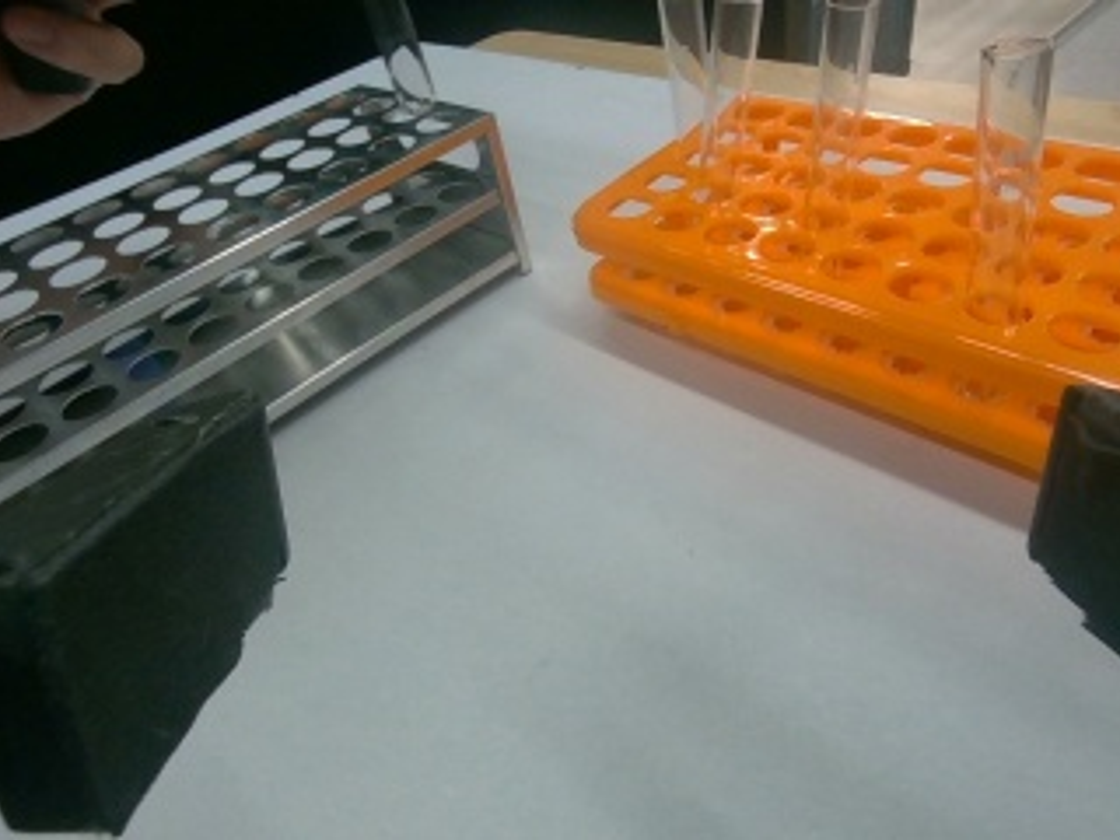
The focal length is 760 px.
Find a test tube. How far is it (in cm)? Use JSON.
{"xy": [1016, 57], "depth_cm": 17.3}
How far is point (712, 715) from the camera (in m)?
0.187
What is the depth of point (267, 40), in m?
0.784
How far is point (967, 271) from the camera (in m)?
0.214
